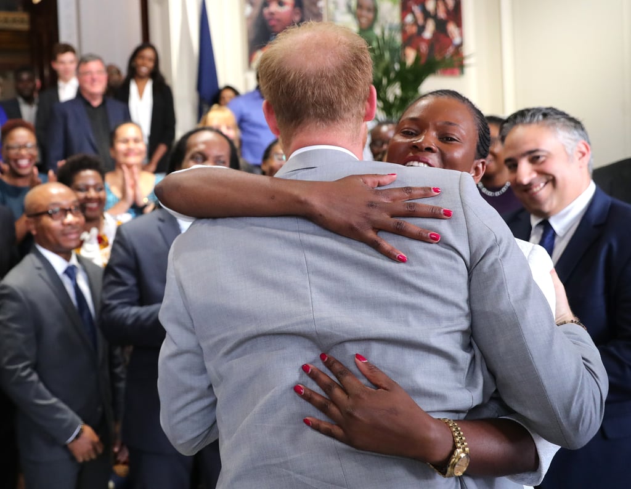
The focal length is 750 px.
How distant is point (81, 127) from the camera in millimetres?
5887

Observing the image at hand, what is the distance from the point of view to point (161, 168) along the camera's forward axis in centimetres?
624

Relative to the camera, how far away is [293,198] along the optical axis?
1.33 meters

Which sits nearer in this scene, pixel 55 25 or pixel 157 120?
pixel 157 120

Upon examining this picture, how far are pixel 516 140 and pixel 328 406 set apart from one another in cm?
160

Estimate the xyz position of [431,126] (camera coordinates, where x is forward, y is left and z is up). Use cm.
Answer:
(179, -27, 28)

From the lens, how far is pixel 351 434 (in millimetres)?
1270

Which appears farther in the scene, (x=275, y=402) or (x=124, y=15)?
(x=124, y=15)

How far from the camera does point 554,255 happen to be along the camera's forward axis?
244cm

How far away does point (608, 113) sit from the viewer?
8008mm

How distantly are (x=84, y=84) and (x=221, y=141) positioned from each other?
310cm

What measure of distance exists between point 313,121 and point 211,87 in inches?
246

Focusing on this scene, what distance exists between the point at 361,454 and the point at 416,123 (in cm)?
85

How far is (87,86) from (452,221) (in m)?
5.21

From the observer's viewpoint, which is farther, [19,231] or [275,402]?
[19,231]

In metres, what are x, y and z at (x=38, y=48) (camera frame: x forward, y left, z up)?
(8.83, 3.24, 2.30)

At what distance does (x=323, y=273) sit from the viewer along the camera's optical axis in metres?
1.29

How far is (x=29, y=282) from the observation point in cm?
323

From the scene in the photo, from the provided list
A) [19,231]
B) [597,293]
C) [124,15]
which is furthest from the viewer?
[124,15]

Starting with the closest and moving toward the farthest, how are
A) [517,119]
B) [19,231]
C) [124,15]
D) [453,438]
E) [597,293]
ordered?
1. [453,438]
2. [597,293]
3. [517,119]
4. [19,231]
5. [124,15]

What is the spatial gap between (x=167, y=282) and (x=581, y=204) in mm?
1548

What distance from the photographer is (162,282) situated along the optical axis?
3.00m

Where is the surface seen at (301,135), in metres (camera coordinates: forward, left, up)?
(1.39, 0.03, 0.20)
